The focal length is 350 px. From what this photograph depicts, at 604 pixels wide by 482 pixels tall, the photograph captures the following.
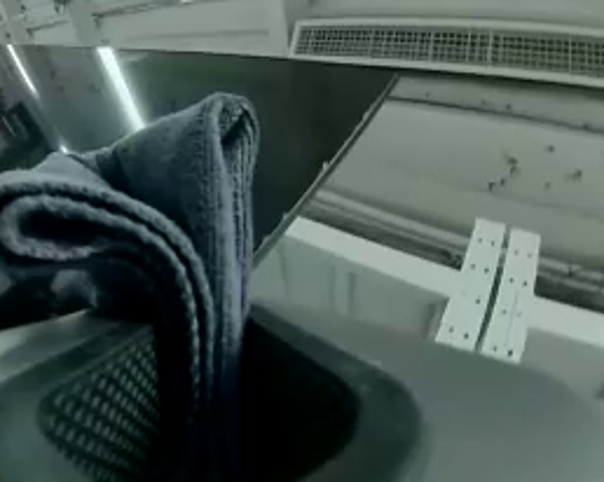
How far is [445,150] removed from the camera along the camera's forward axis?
3.796ft

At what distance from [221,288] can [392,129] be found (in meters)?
1.227

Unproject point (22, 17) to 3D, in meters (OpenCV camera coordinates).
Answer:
(-3.175, -2.453, 2.627)

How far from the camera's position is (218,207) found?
8.9cm

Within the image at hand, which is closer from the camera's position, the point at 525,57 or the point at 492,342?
the point at 492,342

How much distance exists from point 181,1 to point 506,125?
1.754 metres

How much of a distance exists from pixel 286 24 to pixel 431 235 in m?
0.981

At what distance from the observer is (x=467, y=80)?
1026 mm

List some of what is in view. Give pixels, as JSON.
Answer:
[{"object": "cloth", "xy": [151, 239]}]

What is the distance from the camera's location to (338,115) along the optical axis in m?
0.199

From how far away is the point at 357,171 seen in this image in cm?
139.4

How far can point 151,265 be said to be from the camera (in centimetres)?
8.2

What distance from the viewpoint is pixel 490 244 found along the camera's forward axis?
0.593 m

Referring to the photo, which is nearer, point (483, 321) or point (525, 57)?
point (483, 321)

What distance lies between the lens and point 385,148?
1.267 m

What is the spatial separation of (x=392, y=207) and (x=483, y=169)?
0.379m

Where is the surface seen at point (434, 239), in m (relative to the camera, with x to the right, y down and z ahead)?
(0.483, 0.008, 1.345)
